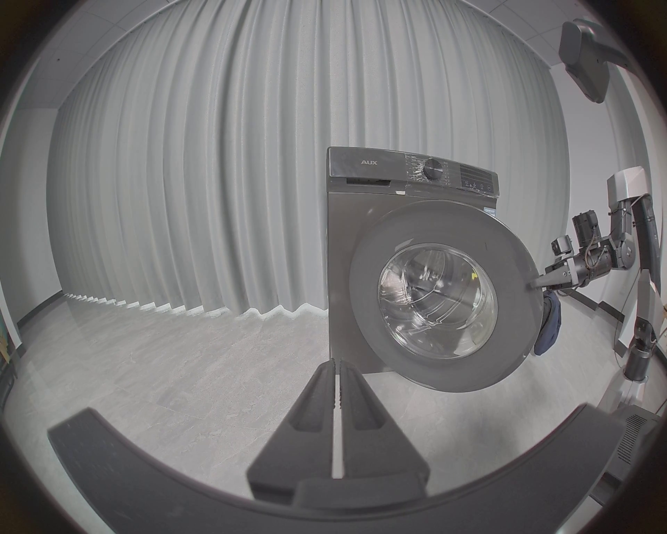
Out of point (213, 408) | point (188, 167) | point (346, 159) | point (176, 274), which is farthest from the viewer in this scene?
point (176, 274)

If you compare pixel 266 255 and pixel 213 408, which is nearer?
pixel 213 408

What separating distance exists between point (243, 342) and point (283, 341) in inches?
8.88

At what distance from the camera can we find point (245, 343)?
886 mm

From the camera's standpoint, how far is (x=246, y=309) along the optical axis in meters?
1.158

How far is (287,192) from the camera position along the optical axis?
3.120 ft

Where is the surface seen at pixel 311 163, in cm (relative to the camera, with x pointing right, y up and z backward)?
(-11.9, 56.6, -90.6)

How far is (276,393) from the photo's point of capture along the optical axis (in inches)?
24.43

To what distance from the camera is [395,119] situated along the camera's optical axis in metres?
0.831

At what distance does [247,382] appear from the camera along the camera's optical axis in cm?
65.6

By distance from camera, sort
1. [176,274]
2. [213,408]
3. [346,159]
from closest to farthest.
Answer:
1. [346,159]
2. [213,408]
3. [176,274]

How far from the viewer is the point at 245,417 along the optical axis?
505 millimetres

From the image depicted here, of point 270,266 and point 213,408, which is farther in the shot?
point 270,266

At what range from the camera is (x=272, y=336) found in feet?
3.150

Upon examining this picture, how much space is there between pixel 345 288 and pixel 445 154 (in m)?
1.062

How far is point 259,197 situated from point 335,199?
67.4 cm

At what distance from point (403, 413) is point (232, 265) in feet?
3.788

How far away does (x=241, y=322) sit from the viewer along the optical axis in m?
1.060

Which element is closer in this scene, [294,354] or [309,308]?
[294,354]

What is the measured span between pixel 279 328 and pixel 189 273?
73.6 centimetres

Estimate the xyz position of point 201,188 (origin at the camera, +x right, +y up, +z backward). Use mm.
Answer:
(-793, 472, -887)

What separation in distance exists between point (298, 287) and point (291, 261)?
0.182 metres

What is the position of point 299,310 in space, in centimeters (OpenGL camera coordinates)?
(-22.9, -30.4, -120.8)
